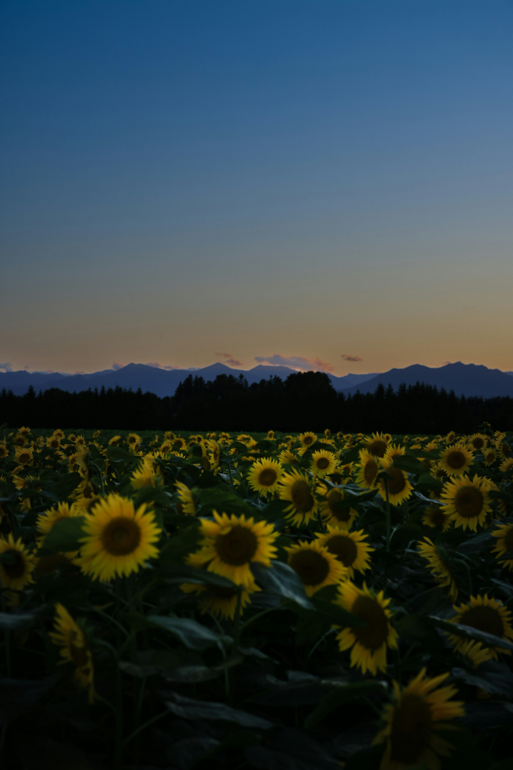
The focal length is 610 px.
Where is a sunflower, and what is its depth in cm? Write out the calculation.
Position in the image: (74, 649)
Edges: (56, 605), (94, 698)
Apparent span = √((94 - 56)² + (698 - 605)²) = 100 px
Actual span ≈ 16.4 cm
Distance = focal length · actual span / apparent span = 610 · 16.4 / 100 = 100.0 cm
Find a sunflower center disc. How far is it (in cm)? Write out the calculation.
Position in the image: (410, 729)
Edges: (404, 761), (416, 695)
Apparent span = √((416 - 404)² + (761 - 695)²) = 67 px
Actual span ≈ 10.5 cm
Distance = focal length · actual span / apparent span = 610 · 10.5 / 67 = 95.6 cm
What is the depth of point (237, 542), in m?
1.17
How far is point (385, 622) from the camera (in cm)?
118.0
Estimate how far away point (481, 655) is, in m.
1.32
